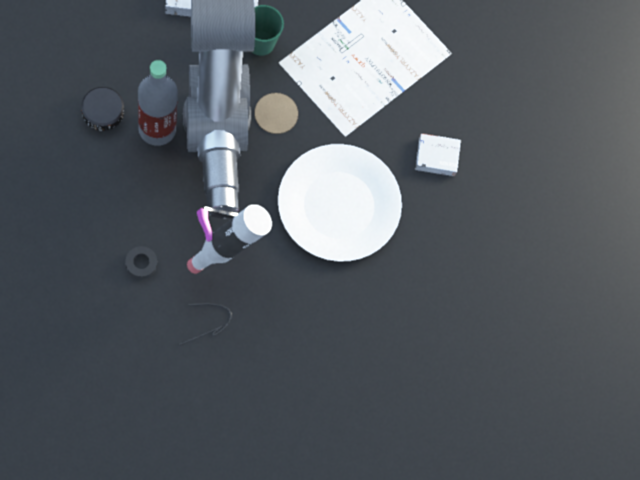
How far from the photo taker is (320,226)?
353.3 centimetres

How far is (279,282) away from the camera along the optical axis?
3493mm

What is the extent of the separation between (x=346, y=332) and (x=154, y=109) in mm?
577

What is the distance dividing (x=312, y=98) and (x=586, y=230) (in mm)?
622

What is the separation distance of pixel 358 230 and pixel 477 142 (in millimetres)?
319

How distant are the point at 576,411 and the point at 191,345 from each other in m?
0.767

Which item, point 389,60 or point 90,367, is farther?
point 389,60

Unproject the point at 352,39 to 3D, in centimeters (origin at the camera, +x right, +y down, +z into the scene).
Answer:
(6.8, -41.8, 367.4)

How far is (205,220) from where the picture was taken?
3.302 metres

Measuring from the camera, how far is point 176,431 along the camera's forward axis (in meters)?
3.379

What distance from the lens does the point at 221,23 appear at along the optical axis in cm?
322.8

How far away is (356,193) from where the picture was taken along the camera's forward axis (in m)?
3.563

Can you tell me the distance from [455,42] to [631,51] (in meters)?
0.376

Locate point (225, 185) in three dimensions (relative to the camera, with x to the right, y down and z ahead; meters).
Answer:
(-0.179, -0.103, 3.333)

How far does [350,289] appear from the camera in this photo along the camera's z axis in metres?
3.502

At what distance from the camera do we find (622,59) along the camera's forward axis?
12.198 ft

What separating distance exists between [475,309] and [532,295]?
0.121 meters

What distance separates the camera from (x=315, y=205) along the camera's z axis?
139.63 inches

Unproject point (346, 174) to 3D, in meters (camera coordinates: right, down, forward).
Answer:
(0.054, -0.133, 3.574)

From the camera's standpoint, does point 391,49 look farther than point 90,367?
Yes
